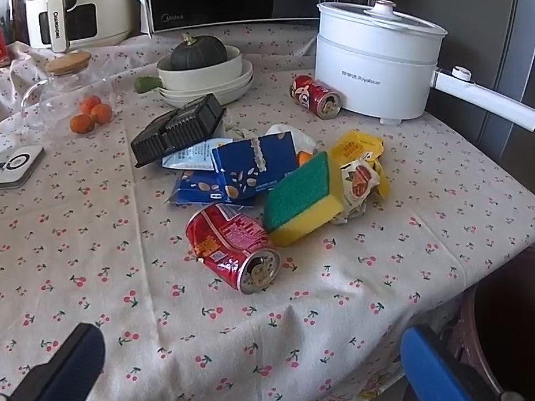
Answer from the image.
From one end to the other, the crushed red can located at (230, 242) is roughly 3.7 inches.
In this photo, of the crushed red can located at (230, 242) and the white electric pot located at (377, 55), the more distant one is the white electric pot.
